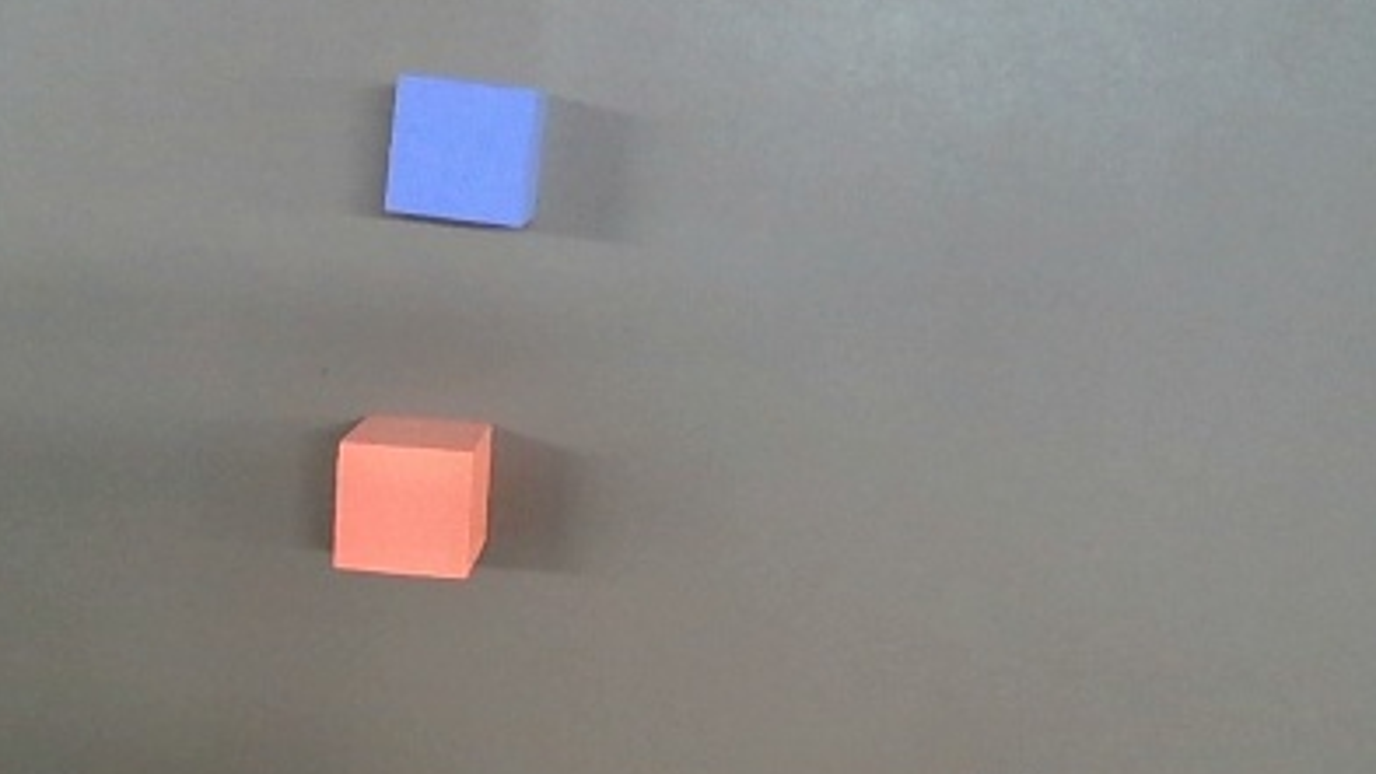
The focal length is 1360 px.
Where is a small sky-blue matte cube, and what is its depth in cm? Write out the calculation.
Pixel: (467, 138)
Opposite edges: (393, 142), (536, 158)
Apparent size = √((536 - 393)² + (158 - 142)²) = 144 px
Actual size ≈ 6.3 cm
Distance from the camera = focal length × actual size / apparent size = 1360 × 6.3 / 144 = 59.5 cm
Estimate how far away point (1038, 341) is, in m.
0.66
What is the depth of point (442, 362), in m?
0.67
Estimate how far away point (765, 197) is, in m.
0.65
